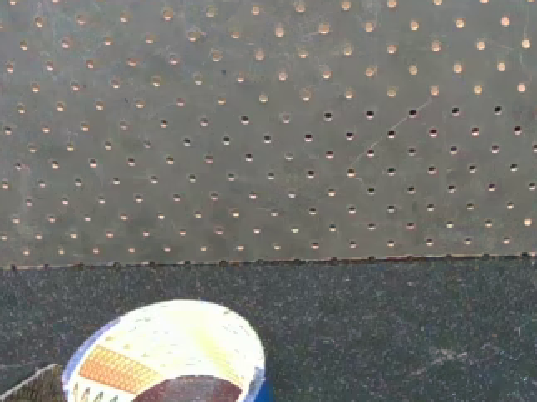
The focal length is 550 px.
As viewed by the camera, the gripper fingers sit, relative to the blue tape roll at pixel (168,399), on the right.
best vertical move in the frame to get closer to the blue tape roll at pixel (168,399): down
